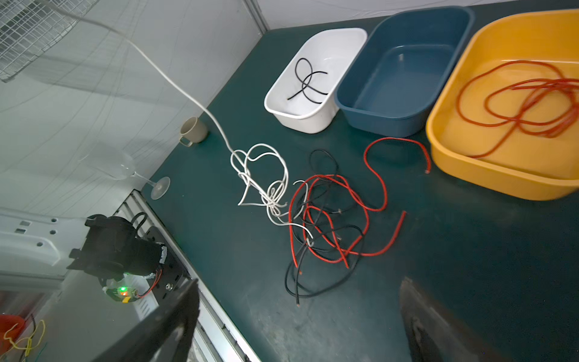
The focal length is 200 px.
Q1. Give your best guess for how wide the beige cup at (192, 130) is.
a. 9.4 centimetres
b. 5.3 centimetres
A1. a

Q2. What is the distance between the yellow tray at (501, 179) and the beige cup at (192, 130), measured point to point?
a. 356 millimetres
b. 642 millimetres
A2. b

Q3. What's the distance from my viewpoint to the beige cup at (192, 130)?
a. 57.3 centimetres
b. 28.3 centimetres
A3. a

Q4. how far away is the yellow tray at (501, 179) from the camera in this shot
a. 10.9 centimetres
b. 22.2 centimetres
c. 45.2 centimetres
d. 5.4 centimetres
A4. b

